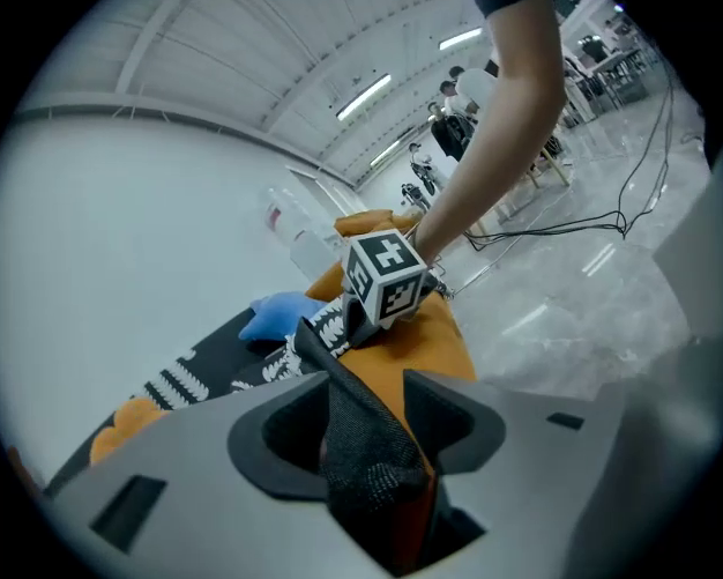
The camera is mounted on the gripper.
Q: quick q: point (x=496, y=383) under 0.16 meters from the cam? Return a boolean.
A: false
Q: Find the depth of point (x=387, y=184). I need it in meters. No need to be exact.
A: Maybe 4.44 meters.
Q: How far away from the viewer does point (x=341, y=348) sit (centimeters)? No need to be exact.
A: Roughly 32 centimeters from the viewpoint.
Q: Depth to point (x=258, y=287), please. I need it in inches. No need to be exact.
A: It's roughly 33 inches from the lens.
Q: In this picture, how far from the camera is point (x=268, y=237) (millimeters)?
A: Maybe 1109 millimeters.
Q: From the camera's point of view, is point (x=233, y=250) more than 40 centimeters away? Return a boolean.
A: true
